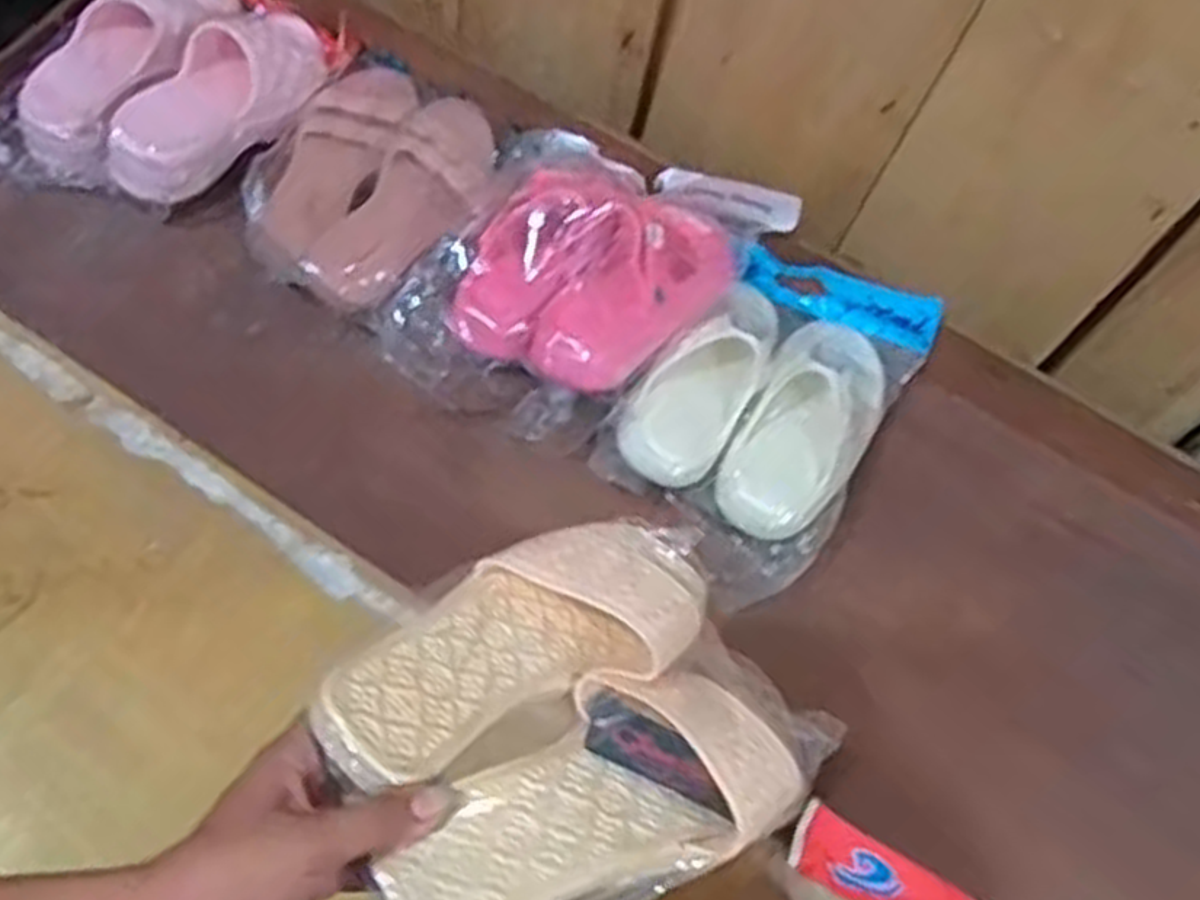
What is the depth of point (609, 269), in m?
0.826
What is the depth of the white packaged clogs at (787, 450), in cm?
85.0
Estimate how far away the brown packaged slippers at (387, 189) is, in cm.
92.5
